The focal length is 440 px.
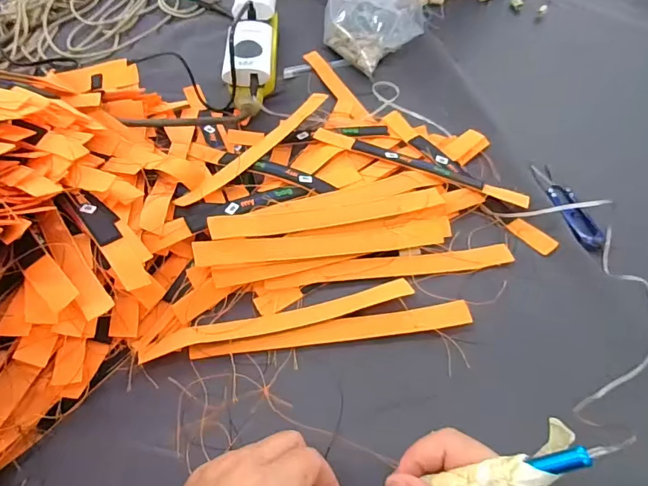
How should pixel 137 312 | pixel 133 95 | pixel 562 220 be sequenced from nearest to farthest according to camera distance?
pixel 137 312 < pixel 562 220 < pixel 133 95

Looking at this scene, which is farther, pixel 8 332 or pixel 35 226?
pixel 35 226

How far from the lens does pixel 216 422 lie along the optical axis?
298 millimetres

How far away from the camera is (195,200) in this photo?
396mm

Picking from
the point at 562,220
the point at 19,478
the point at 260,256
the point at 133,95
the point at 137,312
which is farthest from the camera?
the point at 133,95

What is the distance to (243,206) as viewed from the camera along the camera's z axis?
391mm

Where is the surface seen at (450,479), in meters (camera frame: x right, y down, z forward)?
(0.064, 0.122, 0.225)

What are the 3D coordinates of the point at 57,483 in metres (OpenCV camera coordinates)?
(-0.174, 0.157, 0.262)

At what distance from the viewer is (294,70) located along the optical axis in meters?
0.581

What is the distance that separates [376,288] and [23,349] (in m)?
0.266

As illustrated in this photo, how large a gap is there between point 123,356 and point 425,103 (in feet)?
1.482

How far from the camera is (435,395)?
1.089 feet

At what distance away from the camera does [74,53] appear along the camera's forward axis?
1.900 ft

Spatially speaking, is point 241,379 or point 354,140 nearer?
point 241,379

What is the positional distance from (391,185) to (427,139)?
0.101 metres

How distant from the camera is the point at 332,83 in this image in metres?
0.566

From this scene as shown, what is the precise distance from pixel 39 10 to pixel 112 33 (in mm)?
115

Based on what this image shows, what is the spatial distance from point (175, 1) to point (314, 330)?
59.0 cm

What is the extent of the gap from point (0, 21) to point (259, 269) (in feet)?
1.866

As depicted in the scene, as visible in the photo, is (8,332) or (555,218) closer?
(8,332)

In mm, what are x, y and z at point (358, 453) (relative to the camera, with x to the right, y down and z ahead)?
(23, 146, 298)

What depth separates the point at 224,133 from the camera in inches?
18.99

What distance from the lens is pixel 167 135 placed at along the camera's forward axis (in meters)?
0.482
